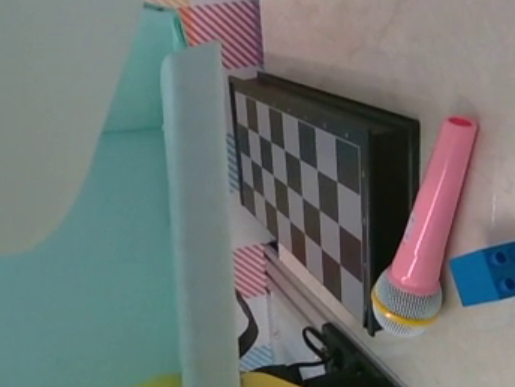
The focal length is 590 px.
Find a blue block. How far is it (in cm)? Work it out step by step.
Location: (503, 270)
Edges: (488, 247), (502, 299)
Apparent span = sqrt((502 - 488)^2 + (299 - 247)^2) = 54 px
Physical span ≈ 3.1 cm
Depth = focal length * physical span / apparent span = 590 * 3.1 / 54 = 33.9 cm
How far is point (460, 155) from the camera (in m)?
0.384
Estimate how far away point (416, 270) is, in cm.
42.1
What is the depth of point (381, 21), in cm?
47.2
